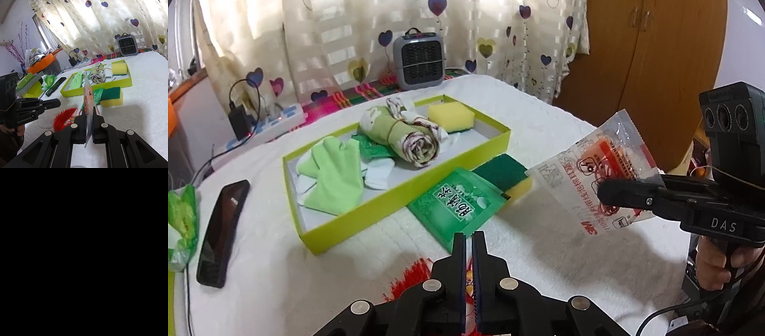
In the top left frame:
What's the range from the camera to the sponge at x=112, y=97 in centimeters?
Approximately 20.7 cm.

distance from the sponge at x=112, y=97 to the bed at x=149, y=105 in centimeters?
10.4 cm or so.

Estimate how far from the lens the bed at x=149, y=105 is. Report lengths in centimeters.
Roughly 15.5 cm.

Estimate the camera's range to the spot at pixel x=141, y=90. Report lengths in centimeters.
The spot at pixel x=141, y=90 sits about 20.4 cm away.

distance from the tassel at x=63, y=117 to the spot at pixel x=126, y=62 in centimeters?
Looks like 37.0 cm.

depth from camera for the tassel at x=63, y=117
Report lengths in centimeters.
I'd estimate 26.0 cm.

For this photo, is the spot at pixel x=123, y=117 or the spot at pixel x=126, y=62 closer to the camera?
That would be the spot at pixel x=123, y=117.

